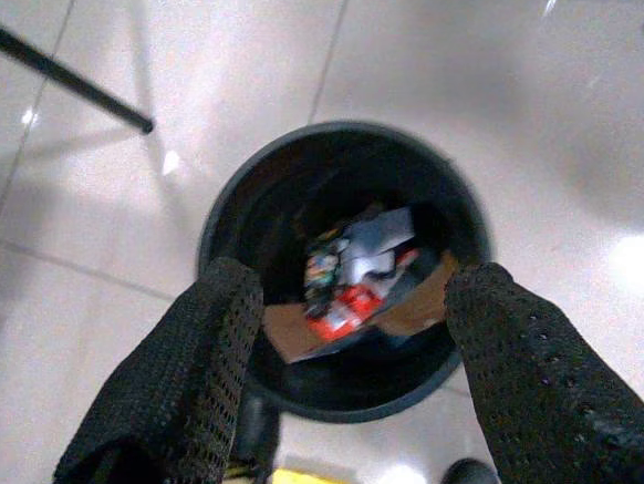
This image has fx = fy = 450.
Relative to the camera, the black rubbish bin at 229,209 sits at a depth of 42 cm.
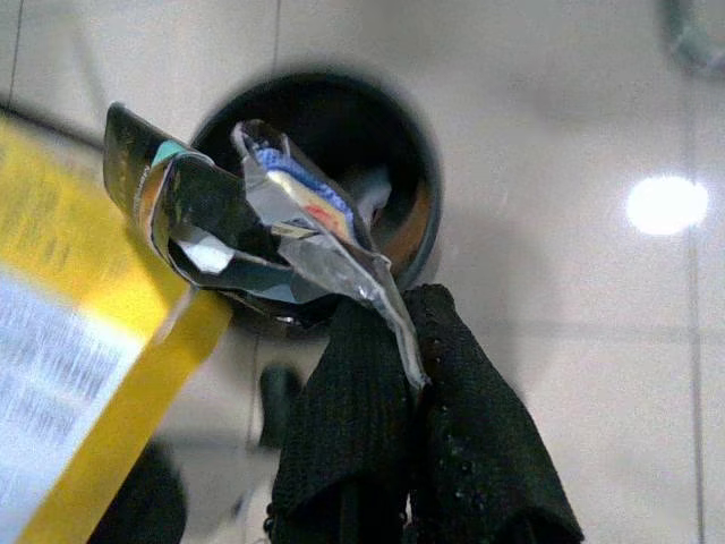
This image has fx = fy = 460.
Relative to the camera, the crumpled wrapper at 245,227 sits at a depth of 10 cm.
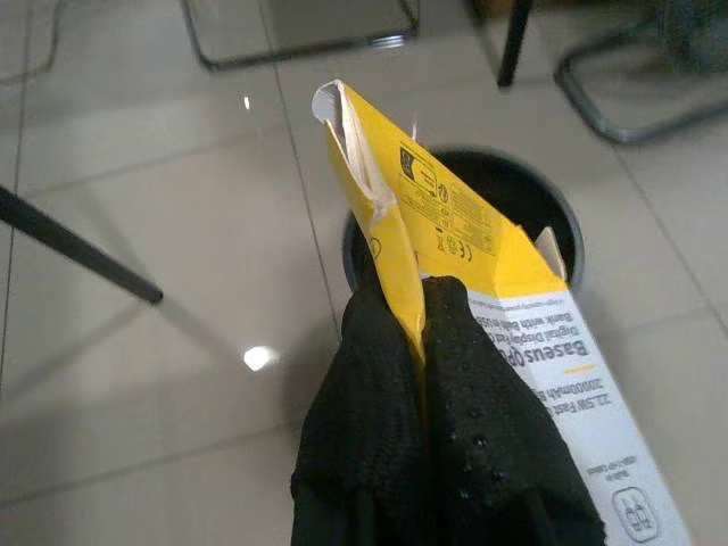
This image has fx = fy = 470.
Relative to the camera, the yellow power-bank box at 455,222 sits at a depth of 14 cm.
